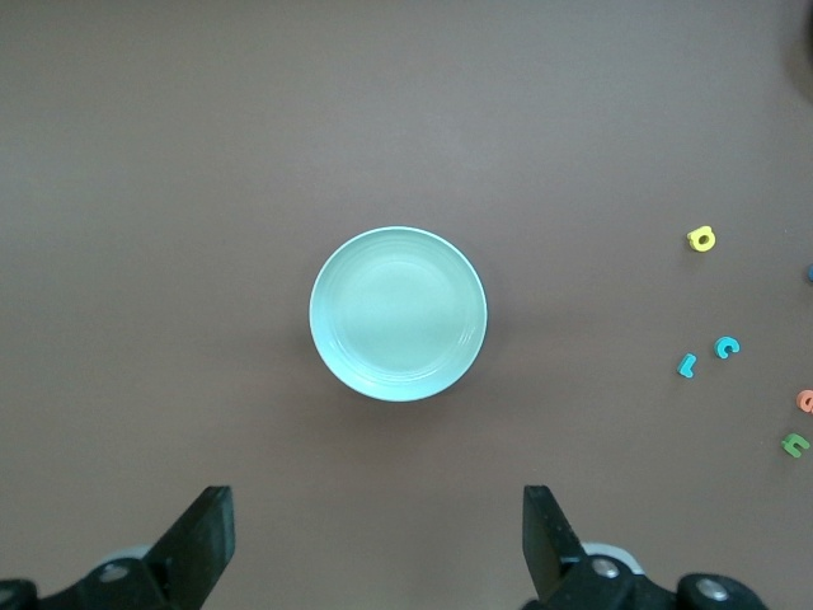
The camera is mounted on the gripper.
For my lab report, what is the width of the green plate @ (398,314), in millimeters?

198

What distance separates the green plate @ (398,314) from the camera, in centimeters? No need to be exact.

57

